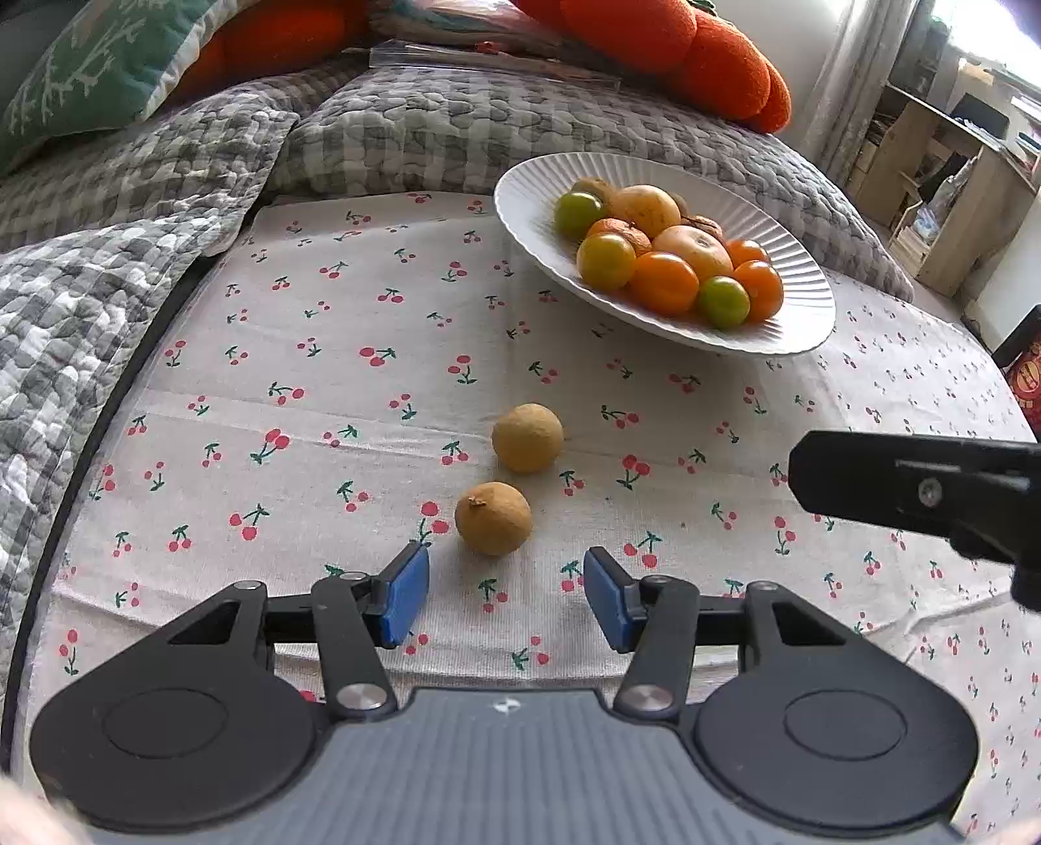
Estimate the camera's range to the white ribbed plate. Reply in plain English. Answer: From where the picture was taken, the white ribbed plate is about 264 millimeters away.
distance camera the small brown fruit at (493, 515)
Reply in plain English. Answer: From the lens, the small brown fruit at (493, 515) is about 159 millimeters away.
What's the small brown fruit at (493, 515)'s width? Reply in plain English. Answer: The true width of the small brown fruit at (493, 515) is 25 millimeters.
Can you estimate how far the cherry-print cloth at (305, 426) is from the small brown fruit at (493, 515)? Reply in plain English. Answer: The distance of the small brown fruit at (493, 515) from the cherry-print cloth at (305, 426) is about 93 millimeters.
